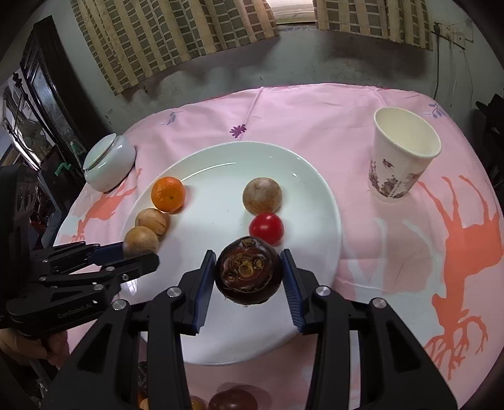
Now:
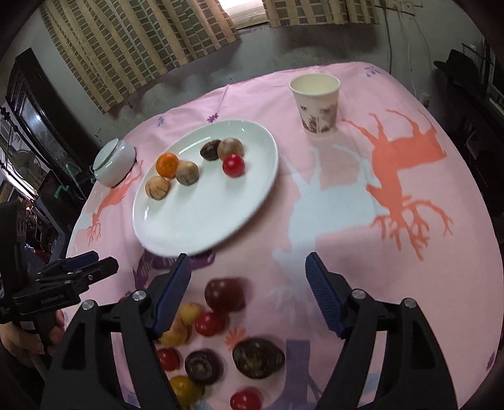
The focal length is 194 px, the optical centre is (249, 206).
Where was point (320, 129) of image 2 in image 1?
[394, 194]
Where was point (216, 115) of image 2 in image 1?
[243, 127]
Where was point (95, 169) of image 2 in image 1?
[85, 169]
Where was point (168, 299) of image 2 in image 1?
on the gripper
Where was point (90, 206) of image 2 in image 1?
[78, 208]
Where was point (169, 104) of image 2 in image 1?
[187, 96]
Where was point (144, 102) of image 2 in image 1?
[161, 89]
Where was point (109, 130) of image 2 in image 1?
[120, 113]
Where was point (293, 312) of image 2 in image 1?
out of view
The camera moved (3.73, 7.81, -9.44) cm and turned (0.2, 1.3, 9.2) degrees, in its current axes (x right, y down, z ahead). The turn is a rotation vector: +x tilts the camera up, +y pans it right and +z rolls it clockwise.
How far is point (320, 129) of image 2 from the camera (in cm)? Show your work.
In image 1: (394, 194)
Lens distortion: too large to triangulate
Depth ≈ 25.6 cm
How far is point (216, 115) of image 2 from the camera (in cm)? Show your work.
In image 1: (243, 127)
Lens distortion: too large to triangulate
Depth ≈ 40.0 cm
